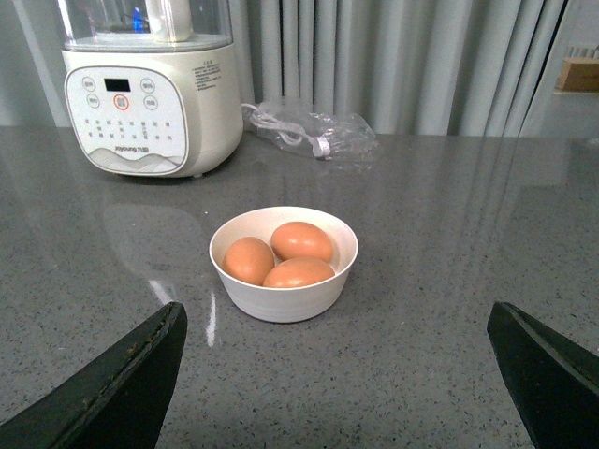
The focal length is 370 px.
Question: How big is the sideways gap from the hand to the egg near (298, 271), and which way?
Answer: left 0.4 in

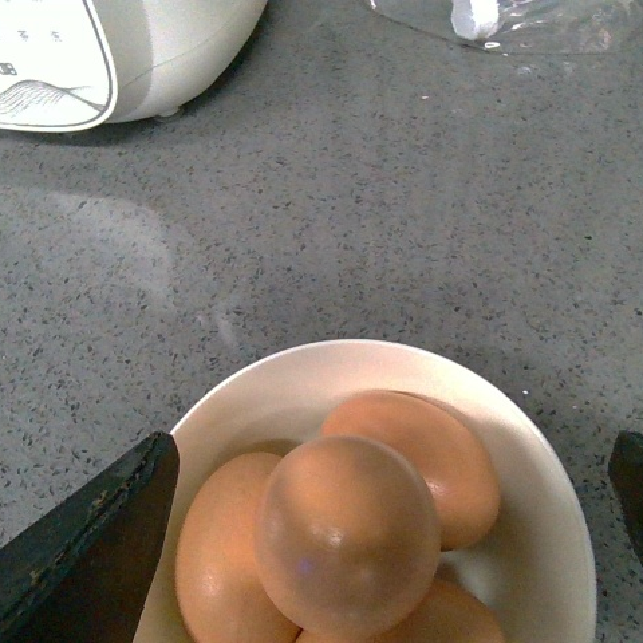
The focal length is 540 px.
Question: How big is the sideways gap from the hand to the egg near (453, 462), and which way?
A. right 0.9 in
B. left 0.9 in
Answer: A. right 0.9 in

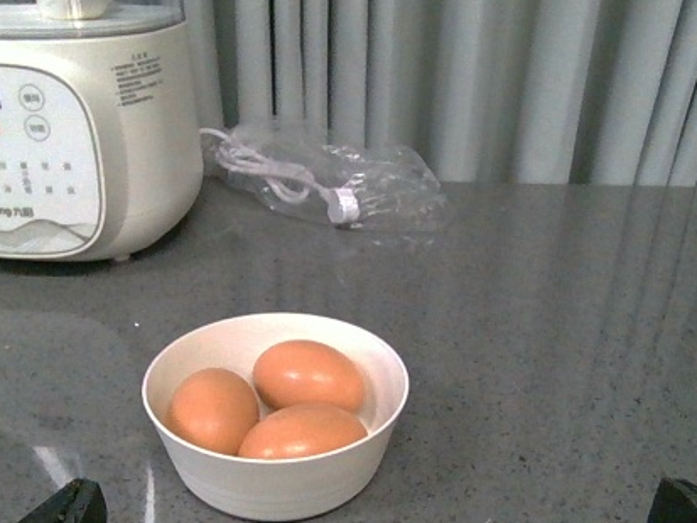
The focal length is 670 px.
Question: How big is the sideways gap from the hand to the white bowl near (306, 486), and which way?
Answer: left 0.4 in

